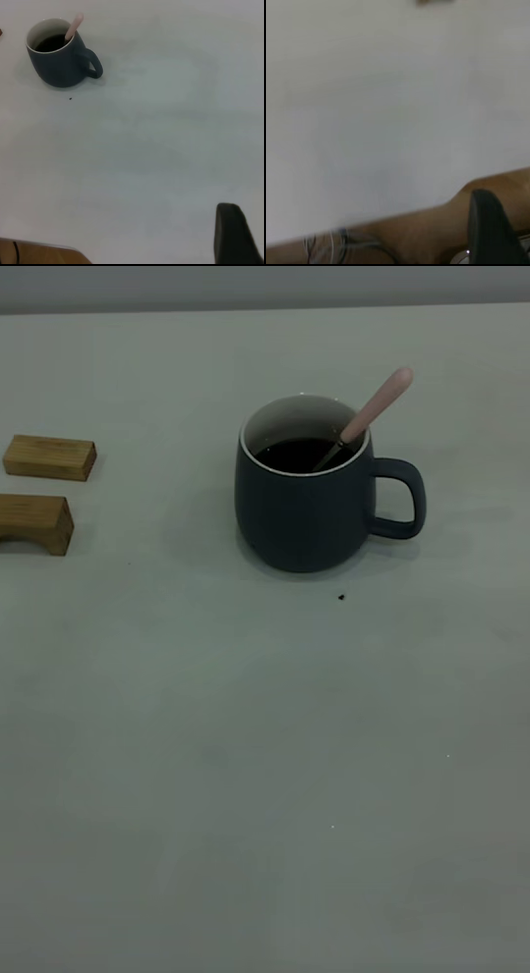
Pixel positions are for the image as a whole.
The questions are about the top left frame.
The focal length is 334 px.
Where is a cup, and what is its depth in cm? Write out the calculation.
Pixel: (60, 69)
Edge pixels: (34, 67), (83, 42)
Span in pixels = sqrt((83 - 34)**2 + (67 - 42)**2) = 55 px
Actual span ~ 8.0 cm
Distance = focal length * actual span / span in pixels = 334 * 8.0 / 55 = 48.6 cm
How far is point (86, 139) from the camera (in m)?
0.482
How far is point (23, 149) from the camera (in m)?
0.478
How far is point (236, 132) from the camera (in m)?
0.481
